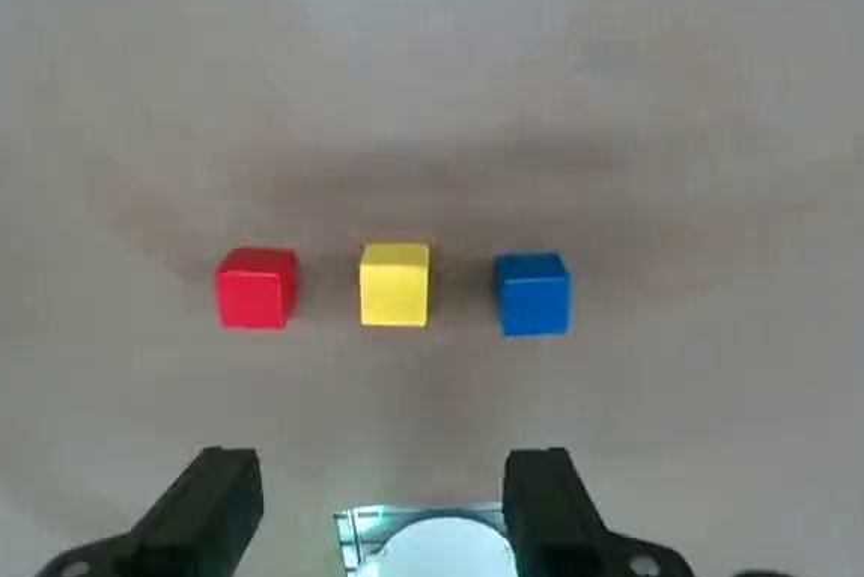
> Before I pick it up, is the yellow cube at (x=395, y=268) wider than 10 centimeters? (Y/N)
N
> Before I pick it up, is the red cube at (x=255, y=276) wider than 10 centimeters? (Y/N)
N
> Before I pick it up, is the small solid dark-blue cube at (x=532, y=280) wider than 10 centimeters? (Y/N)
N
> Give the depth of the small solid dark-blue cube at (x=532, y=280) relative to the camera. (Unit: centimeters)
42.7 centimeters
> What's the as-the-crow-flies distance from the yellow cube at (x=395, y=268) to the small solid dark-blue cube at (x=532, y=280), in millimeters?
100 millimeters
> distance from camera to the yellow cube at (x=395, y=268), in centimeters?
42.6 centimeters
